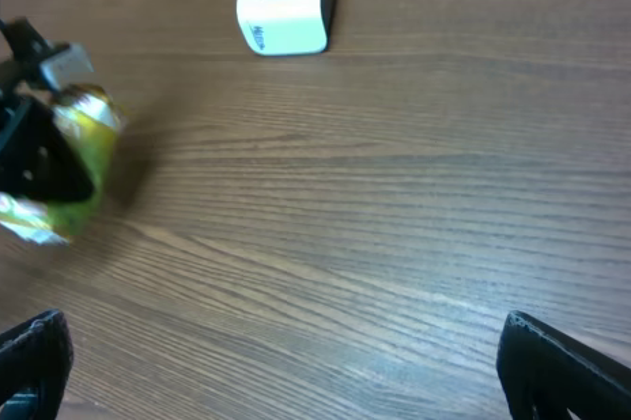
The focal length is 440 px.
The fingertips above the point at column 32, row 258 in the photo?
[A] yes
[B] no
[B] no
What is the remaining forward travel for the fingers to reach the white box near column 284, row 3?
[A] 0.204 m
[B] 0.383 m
[B] 0.383 m
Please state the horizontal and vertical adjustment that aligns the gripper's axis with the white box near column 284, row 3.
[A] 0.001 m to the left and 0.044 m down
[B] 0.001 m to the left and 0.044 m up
[B] 0.001 m to the left and 0.044 m up
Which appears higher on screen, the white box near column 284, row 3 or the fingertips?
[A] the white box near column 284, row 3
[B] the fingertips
[A] the white box near column 284, row 3
